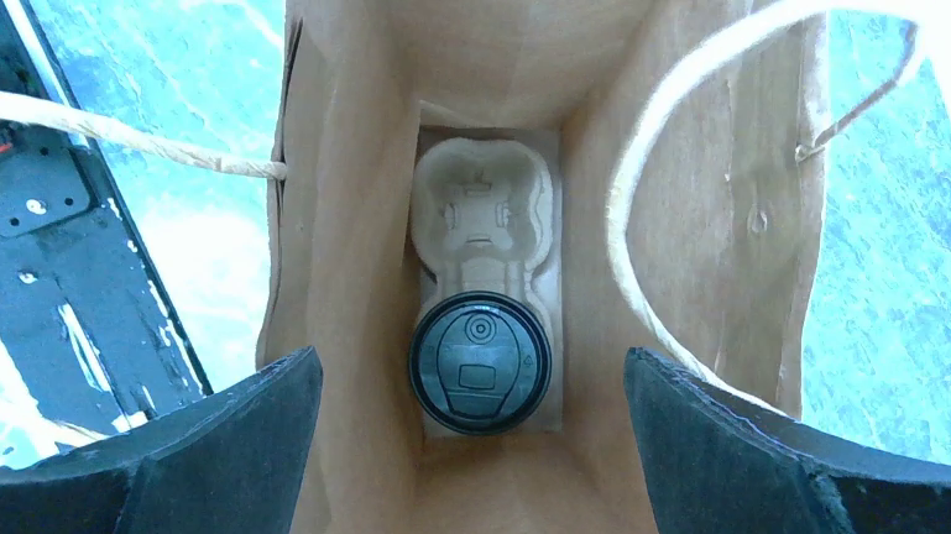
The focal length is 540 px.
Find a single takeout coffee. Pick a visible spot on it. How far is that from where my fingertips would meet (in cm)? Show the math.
Where the fingertips would meet: at (471, 358), depth ≈ 15.0 cm
Single takeout coffee: at (480, 361), depth ≈ 32.1 cm
Forward = object depth - fingertip depth = 32.1 - 15.0 = 17.1 cm
Right of the fingertips ≈ 0.4 cm
Down from the fingertips ≈ 2.1 cm
Total distance = √(forward² + right² + down²) = √(17.1² + 0.4² + 2.1²) = 17.2 cm
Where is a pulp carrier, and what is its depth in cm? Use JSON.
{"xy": [480, 216], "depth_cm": 43.8}
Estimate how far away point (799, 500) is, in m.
0.069
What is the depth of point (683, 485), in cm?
10.7
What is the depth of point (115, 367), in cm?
41.0
